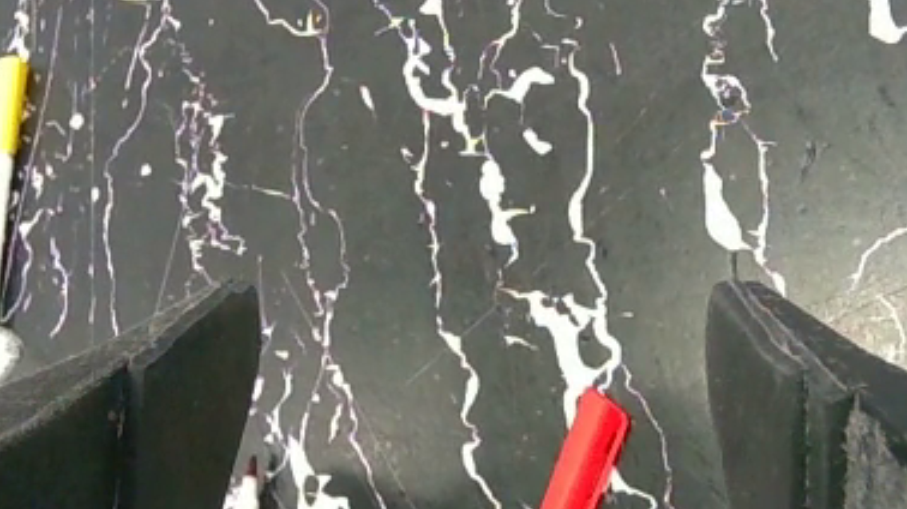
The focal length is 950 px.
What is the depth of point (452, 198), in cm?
30.9
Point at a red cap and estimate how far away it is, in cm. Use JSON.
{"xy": [586, 464], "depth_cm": 26.2}
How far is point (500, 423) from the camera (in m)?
0.284
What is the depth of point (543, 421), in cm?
27.9
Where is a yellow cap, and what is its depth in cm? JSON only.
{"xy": [10, 75], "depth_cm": 39.9}
